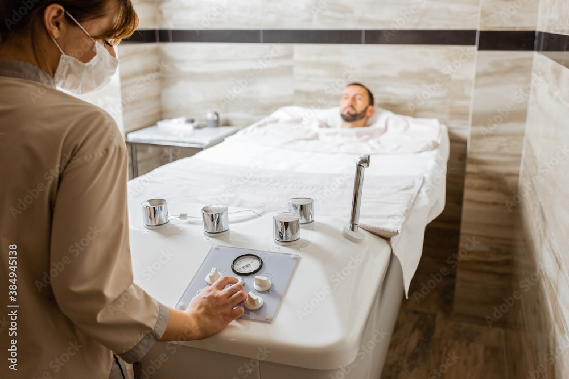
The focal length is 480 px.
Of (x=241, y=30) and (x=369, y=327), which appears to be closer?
(x=369, y=327)

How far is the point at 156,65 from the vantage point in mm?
3129

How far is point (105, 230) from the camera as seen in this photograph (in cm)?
71

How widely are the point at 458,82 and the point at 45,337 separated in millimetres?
2392

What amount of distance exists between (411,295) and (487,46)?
132 centimetres

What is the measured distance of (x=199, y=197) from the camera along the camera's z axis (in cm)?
149

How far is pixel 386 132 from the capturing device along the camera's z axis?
2406 millimetres

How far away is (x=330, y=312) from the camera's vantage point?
3.11 feet

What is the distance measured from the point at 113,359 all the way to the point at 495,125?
195 cm

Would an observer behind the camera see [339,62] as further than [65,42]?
Yes

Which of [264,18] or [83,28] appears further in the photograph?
[264,18]

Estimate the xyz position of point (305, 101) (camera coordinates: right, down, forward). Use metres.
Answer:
(0.13, -0.53, 2.91)

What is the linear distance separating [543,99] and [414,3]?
3.48 ft

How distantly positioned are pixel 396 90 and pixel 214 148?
1.16 meters

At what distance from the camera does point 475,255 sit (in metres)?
2.41

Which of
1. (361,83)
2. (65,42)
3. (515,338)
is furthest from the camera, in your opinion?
(361,83)

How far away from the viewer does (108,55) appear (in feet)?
2.77

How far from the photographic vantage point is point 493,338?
7.38ft

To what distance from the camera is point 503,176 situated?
230cm

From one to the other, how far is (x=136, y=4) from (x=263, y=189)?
1.83 m

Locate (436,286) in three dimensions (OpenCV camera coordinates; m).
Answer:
(0.86, 0.55, 2.74)

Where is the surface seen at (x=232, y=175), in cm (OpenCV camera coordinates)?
(-18, -5, 171)

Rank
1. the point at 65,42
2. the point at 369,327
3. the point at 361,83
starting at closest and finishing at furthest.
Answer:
the point at 65,42 → the point at 369,327 → the point at 361,83
